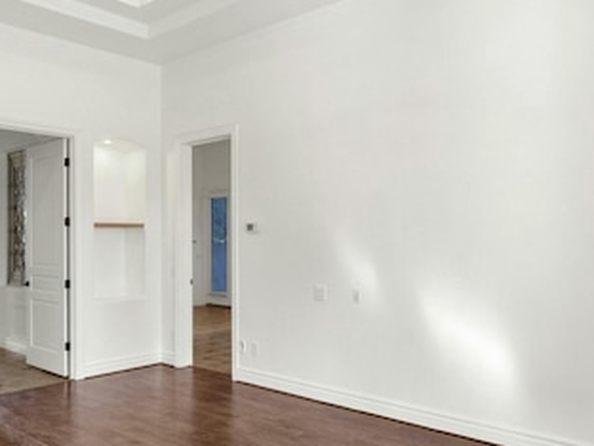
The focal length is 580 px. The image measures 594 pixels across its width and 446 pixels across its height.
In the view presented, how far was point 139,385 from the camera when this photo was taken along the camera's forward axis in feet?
17.1

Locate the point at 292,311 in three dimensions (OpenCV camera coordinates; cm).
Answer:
(-5, 77, 503)

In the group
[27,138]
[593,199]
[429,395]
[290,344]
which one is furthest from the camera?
[27,138]

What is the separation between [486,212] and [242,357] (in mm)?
2659

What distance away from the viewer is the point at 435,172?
164 inches

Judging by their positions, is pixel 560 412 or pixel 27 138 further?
pixel 27 138

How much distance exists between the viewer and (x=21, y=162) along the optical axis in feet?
21.0

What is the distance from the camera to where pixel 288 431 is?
4.06 meters

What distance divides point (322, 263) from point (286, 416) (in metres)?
1.25

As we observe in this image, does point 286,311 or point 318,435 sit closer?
point 318,435

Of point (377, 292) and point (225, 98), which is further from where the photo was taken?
point (225, 98)

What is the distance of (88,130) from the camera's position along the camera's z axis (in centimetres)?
554

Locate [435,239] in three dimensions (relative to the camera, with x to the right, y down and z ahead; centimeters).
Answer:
(96, 12, 416)

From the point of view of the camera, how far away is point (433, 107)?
13.8 ft

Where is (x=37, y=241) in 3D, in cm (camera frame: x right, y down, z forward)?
(-273, 19, 590)

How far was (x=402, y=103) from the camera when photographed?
4.36m

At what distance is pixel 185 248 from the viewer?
601 cm

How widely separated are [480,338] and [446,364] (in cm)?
33

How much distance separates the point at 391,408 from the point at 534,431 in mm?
1019

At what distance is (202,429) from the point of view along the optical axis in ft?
13.4

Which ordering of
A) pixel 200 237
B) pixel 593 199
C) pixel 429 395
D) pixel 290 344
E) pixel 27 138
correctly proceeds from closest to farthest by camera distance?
pixel 593 199
pixel 429 395
pixel 290 344
pixel 27 138
pixel 200 237

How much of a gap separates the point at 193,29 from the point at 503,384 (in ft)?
12.5

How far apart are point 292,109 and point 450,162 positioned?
5.09 ft
